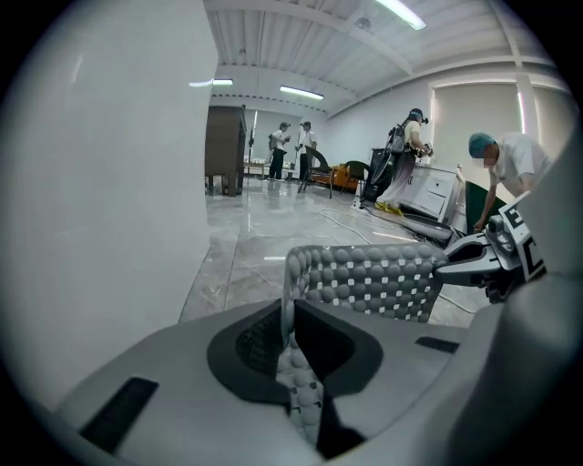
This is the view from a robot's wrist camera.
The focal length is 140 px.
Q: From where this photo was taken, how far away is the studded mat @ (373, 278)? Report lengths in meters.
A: 0.17 meters.
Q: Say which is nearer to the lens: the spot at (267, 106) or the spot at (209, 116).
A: The spot at (209, 116).
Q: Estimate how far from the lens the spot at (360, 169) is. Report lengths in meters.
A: 2.16 meters.
